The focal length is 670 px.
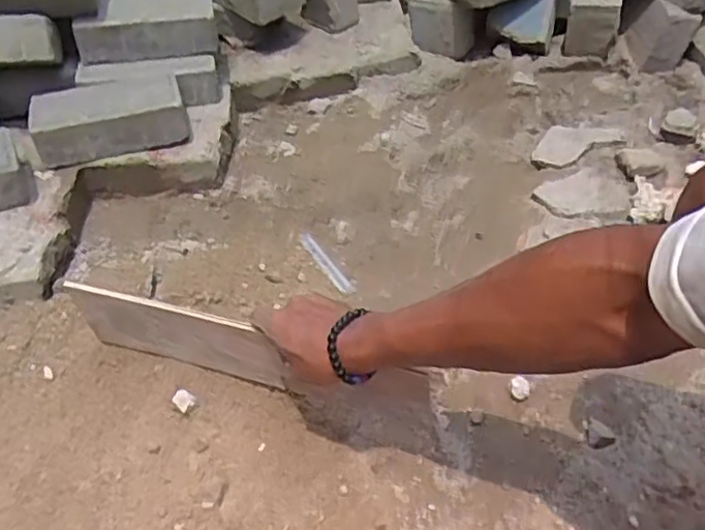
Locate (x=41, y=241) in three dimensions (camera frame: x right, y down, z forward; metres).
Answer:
(-0.384, -0.029, 0.831)

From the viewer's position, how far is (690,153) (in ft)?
3.077

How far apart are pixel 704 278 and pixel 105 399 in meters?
0.599

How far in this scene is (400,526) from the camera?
62.9cm

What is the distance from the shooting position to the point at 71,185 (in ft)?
2.971

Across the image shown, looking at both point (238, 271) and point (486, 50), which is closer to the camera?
point (238, 271)

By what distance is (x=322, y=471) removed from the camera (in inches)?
25.82

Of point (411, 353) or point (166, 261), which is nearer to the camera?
point (411, 353)

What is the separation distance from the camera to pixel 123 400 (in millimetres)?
710

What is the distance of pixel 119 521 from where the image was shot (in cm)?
62.2

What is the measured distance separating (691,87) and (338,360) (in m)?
0.789

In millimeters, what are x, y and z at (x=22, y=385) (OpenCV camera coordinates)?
(-364, 133, 741)

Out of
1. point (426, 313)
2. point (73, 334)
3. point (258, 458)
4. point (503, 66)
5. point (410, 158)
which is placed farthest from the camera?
point (503, 66)

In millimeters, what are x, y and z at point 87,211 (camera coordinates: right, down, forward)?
(-372, -75, 942)

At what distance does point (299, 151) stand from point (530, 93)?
0.382 meters

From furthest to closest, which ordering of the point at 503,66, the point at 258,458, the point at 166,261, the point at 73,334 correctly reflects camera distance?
the point at 503,66 → the point at 166,261 → the point at 73,334 → the point at 258,458

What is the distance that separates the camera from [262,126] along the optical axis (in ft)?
3.565

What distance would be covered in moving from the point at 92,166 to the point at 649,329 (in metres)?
0.782

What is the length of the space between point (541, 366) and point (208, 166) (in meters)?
0.641

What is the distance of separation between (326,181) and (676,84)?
0.563m

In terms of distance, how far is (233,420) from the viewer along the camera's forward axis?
2.236 feet

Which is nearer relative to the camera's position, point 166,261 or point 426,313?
point 426,313

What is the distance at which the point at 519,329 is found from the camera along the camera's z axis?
427 mm
